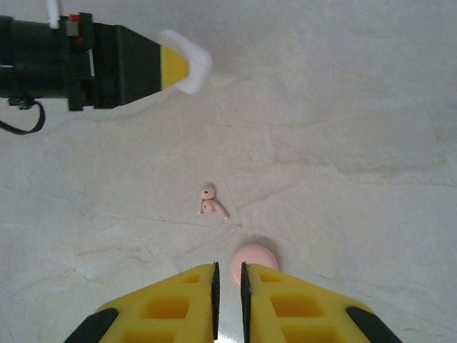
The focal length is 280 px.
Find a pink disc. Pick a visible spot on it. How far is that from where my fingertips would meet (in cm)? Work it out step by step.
Where the fingertips would meet: at (229, 278), depth ≈ 9.3 cm
Pink disc: at (253, 254), depth ≈ 28.5 cm
Forward = object depth - fingertip depth = 28.5 - 9.3 = 19.2 cm
Right of the fingertips ≈ 2.7 cm
Down from the fingertips ≈ 4.8 cm
Distance = √(forward² + right² + down²) = √(19.2² + 2.7² + 4.8²) = 20.0 cm
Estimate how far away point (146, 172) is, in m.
0.359
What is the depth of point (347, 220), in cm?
27.0
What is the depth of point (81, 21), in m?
0.189
